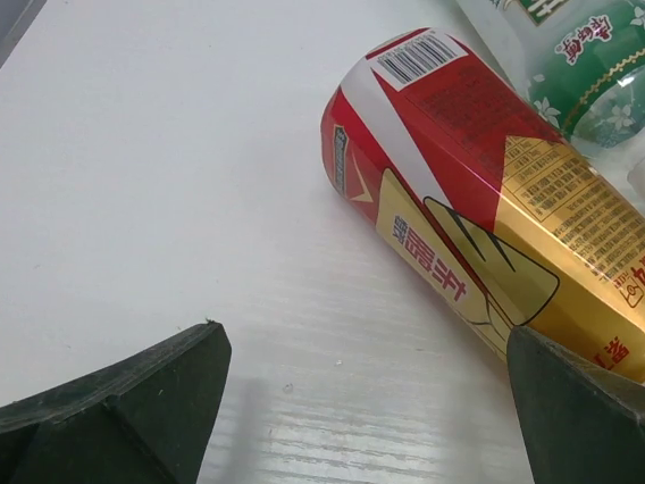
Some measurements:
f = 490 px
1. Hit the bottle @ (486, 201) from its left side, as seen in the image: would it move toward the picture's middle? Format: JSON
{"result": "no"}
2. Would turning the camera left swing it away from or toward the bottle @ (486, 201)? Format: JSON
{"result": "away from"}
